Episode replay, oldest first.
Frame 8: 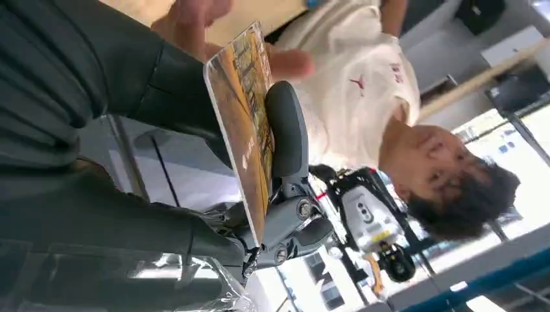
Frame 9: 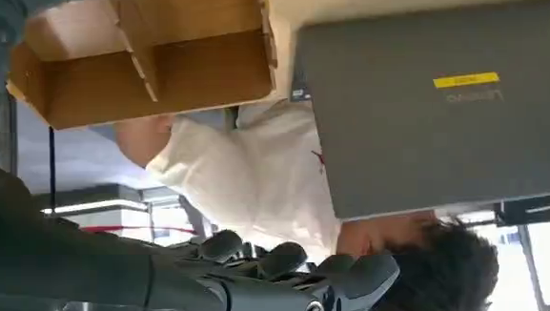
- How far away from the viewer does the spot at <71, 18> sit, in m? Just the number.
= 0.33
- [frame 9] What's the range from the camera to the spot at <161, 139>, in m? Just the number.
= 0.71
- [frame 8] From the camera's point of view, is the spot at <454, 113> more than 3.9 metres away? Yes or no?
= no
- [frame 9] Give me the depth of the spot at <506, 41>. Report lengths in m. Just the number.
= 0.50
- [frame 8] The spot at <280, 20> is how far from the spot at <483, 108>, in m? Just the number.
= 2.53
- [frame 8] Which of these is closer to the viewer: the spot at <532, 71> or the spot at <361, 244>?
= spot at <361, 244>
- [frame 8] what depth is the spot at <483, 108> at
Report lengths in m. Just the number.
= 2.40
